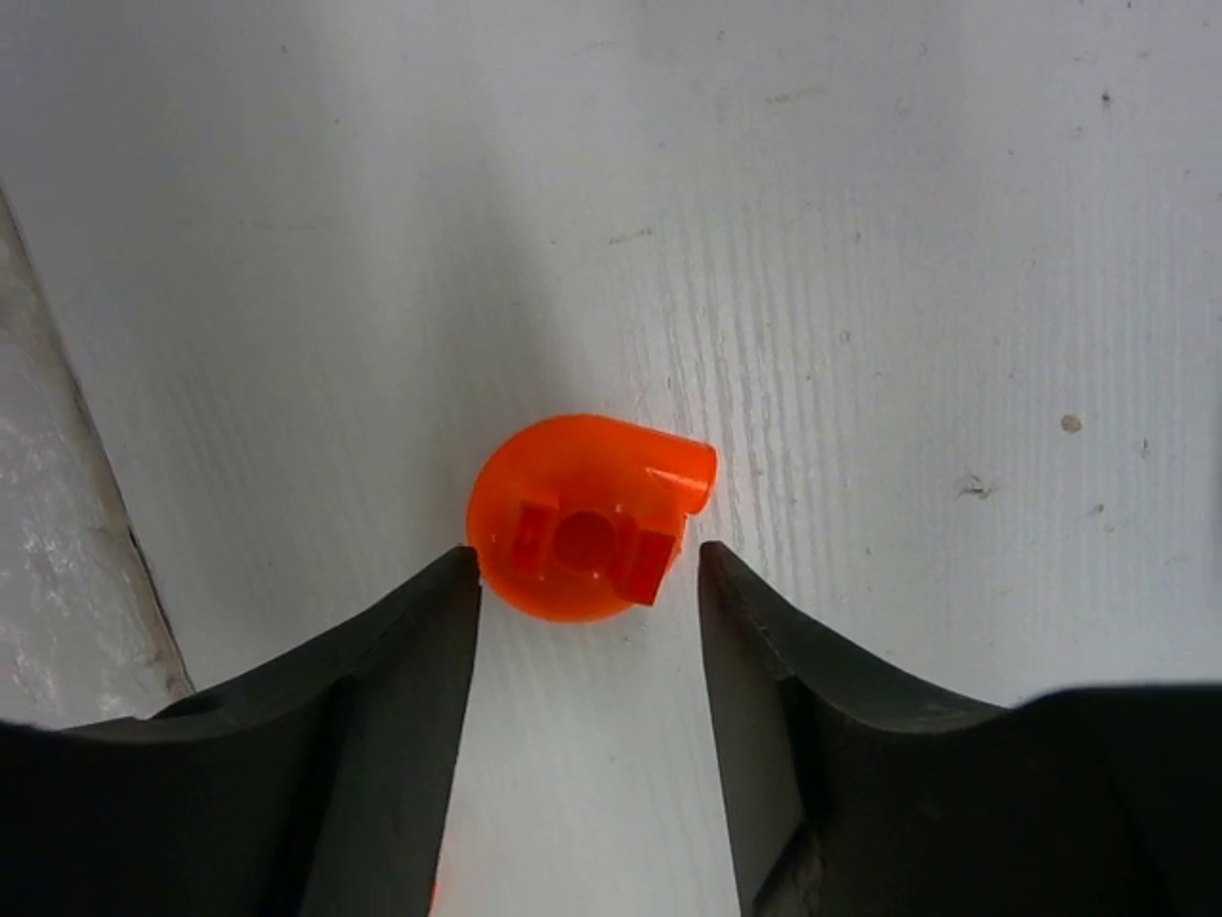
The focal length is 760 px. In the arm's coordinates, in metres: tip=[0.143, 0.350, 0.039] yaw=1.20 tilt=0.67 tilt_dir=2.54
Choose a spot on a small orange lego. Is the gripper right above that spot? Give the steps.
Small orange lego: pixel (579, 507)
Where the gripper would land: (588, 561)
Offset right in the picture ≈ -0.002 m
Offset up in the picture ≈ 0.012 m
Picture right, in the arm's axes = (cos(yaw), sin(yaw)) = (cos(1.20), sin(1.20)) = (0.362, 0.932)
Picture up, in the arm's axes = (-sin(yaw), cos(yaw)) = (-0.932, 0.362)
Move = offset right · picture right + offset up · picture up = -0.002 · (0.362, 0.932) + 0.012 · (-0.932, 0.362) = (-0.012, 0.002) m
Target = tip + move = (0.143, 0.350) + (-0.012, 0.002) = (0.131, 0.352) m
Length of the move = √((-0.012)² + 0.002²) = 0.012 m
Lined up (within 0.02 m)? 0.012 < 0.02, so yes
